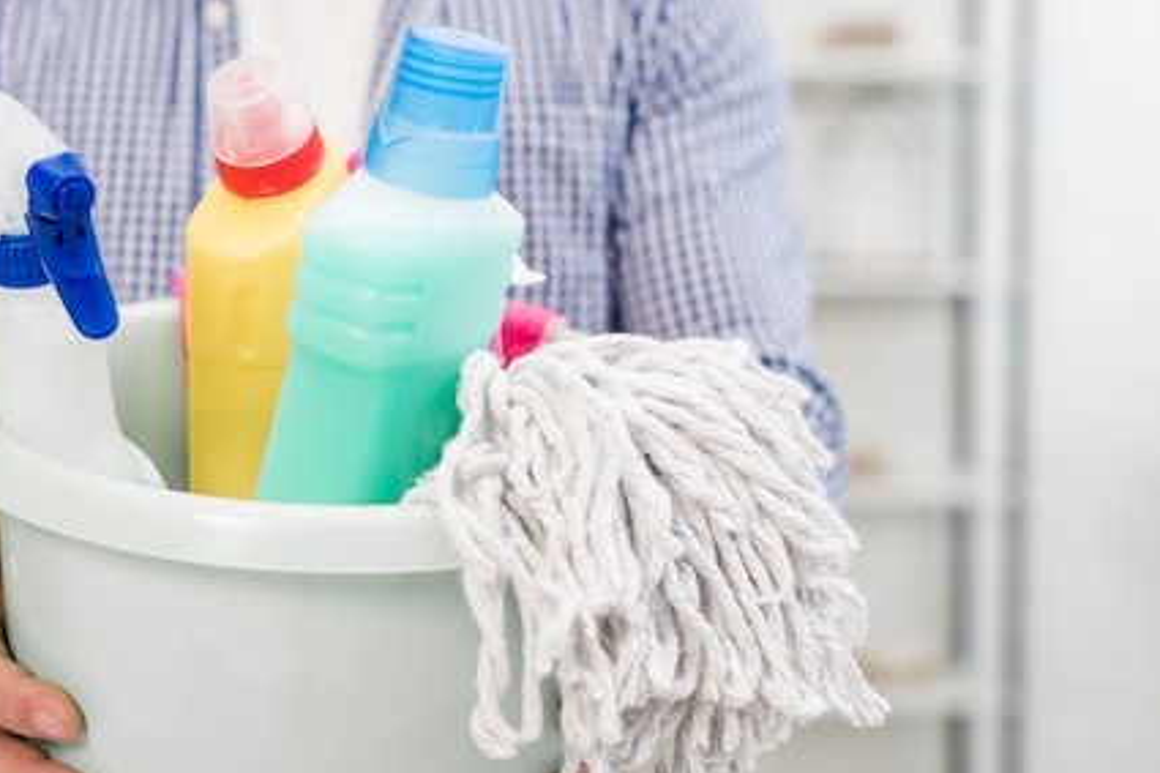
**Question:** How far apart are the yellow detergent bottle at pixel (244, 263) and the spray bottle nozzle at pixel (69, 241) in real space, point to point (millimeters)? Digits only.
**Answer:** 95

**Question:** does the spray bottle nozzle sit further than 600 mm away from the lens
**Answer:** Yes

**Question:** Give me the depth of the teal plastic bottle at pixel (399, 285). [millimeters] Digits only.
**Answer:** 1148

**Question:** The yellow detergent bottle at pixel (244, 263): less than 3000 mm from camera?
**Answer:** Yes

**Question:** Please determine how far apart the white spray bottle at pixel (45, 290) and the teal plastic bottle at pixel (399, 285) are. [millimeters] Digits only.
**Answer:** 160

